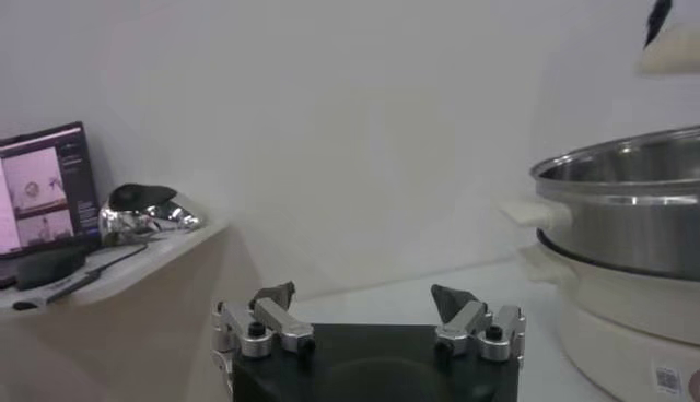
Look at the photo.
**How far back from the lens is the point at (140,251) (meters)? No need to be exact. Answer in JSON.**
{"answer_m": 0.52}

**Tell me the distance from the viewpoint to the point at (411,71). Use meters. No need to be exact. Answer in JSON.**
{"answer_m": 0.62}

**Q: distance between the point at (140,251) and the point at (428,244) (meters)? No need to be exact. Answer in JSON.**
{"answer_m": 0.47}

